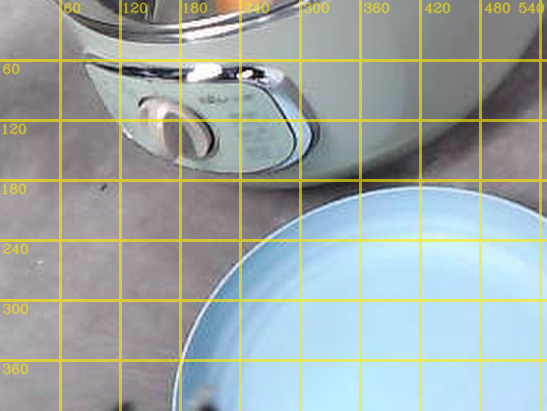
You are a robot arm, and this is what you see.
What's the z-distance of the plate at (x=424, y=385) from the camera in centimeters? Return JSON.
{"result_cm": 38.5}
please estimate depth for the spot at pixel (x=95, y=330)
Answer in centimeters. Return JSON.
{"result_cm": 46.6}
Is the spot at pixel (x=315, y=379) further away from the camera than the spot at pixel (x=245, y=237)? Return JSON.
{"result": false}
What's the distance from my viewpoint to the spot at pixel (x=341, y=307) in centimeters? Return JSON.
{"result_cm": 41.7}
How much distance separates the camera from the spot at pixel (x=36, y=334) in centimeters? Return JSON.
{"result_cm": 47.8}
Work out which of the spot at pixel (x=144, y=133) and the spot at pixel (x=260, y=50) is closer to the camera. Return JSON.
{"result": "spot at pixel (x=260, y=50)"}
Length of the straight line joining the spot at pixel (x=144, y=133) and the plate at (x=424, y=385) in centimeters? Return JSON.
{"result_cm": 17.8}
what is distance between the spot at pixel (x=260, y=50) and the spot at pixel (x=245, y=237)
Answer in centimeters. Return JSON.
{"result_cm": 13.2}
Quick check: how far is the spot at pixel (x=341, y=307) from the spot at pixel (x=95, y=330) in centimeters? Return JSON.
{"result_cm": 14.2}
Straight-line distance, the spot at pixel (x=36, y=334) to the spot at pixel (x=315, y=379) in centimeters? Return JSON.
{"result_cm": 17.3}
